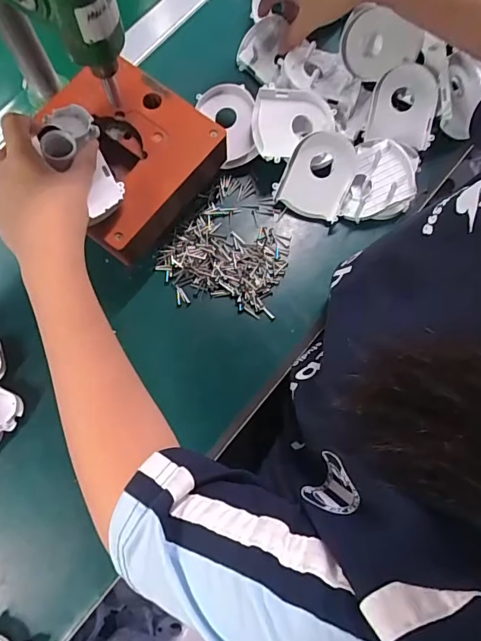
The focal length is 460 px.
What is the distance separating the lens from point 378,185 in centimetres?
44.7

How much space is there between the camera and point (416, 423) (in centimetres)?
22.5

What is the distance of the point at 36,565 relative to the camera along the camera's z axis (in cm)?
40.5

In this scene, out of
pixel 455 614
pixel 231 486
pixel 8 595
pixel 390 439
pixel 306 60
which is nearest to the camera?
pixel 455 614

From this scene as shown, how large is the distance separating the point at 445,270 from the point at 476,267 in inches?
0.71

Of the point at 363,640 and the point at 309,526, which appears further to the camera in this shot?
the point at 309,526

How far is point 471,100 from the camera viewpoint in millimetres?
475

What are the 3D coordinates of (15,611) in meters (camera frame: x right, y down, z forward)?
(-0.193, 0.250, 0.394)

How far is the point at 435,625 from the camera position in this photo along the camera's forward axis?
16.2 centimetres

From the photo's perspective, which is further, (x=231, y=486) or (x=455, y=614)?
(x=231, y=486)

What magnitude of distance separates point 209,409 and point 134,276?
0.499 feet

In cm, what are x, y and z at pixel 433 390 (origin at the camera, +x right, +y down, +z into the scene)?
(9.7, 3.5, 23.0)

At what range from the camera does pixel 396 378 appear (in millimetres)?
252

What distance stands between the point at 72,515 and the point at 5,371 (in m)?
0.146

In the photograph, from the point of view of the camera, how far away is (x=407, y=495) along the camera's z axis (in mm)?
204

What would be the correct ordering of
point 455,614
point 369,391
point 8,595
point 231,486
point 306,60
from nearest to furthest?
point 455,614 → point 369,391 → point 231,486 → point 8,595 → point 306,60

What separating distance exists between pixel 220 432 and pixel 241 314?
0.375ft

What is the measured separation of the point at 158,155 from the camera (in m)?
0.414

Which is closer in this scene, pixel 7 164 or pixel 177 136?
pixel 7 164

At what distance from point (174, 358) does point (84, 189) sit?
17.0 cm

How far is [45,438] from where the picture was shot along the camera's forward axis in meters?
0.425

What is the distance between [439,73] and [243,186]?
228mm

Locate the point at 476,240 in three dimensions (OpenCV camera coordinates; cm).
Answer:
(15.1, -5.1, 29.3)
